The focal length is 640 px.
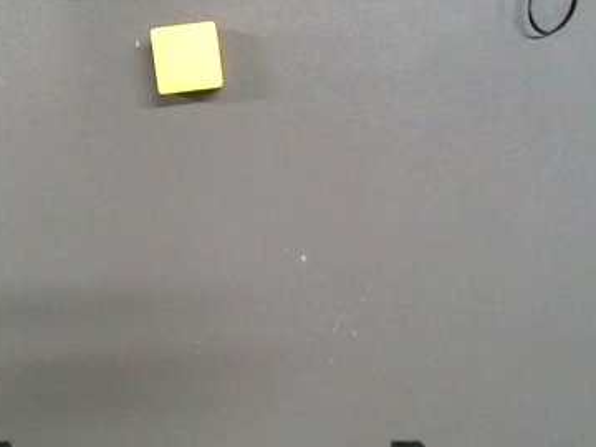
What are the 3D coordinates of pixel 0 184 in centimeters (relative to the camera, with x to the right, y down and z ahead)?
(-26.3, -3.5, 54.3)

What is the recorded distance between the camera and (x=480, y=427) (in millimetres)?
630

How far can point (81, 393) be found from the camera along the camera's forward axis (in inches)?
23.10

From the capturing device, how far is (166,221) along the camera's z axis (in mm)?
563

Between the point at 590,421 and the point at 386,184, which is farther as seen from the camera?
the point at 590,421

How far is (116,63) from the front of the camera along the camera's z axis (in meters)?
0.534

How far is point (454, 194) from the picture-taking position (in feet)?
1.914

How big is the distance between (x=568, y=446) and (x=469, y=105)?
0.346m

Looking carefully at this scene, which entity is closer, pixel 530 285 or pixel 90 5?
pixel 90 5

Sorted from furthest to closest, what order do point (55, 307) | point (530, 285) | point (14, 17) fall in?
point (530, 285), point (55, 307), point (14, 17)

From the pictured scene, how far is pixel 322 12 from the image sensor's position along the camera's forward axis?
1.781ft

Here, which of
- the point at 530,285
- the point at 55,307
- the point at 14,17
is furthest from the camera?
the point at 530,285

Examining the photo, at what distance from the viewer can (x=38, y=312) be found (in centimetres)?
56.8

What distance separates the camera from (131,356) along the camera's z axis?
1.916ft

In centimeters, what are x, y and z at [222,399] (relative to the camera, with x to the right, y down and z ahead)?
(-7.2, 16.7, 60.1)

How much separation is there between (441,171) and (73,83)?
1.074ft

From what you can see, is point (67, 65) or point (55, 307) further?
point (55, 307)

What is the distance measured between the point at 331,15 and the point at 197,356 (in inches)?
12.79

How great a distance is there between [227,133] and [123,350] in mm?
223

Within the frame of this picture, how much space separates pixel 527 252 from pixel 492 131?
0.378 feet

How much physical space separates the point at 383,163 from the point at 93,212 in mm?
259

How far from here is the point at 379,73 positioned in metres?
0.557

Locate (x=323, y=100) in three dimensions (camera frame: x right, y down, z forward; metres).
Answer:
(0.021, -0.105, 0.557)
